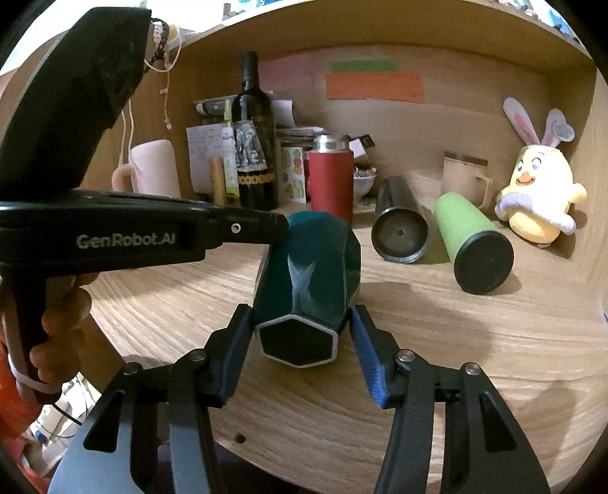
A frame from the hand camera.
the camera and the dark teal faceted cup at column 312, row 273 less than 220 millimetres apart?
yes
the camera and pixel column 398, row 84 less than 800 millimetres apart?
yes
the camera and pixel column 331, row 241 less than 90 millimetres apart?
no
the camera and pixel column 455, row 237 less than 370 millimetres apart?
yes
